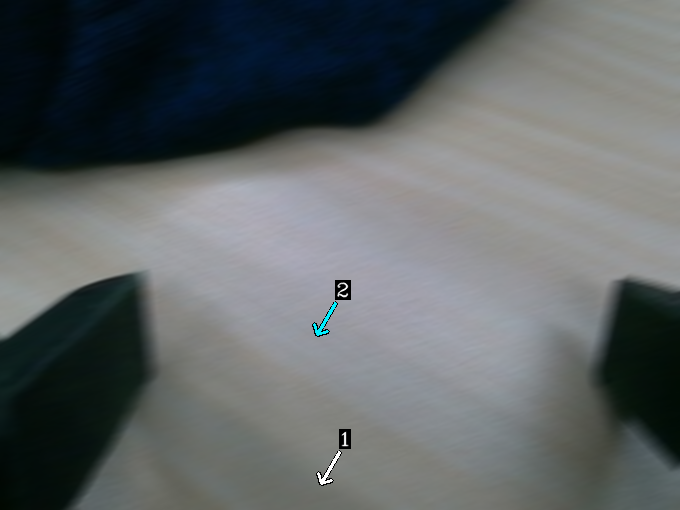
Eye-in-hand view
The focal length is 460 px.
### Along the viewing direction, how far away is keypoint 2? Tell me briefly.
Close to 10.4 cm.

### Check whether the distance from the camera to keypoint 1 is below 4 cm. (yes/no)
No.

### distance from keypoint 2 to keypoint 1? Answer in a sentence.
The distance is about 3.0 cm.

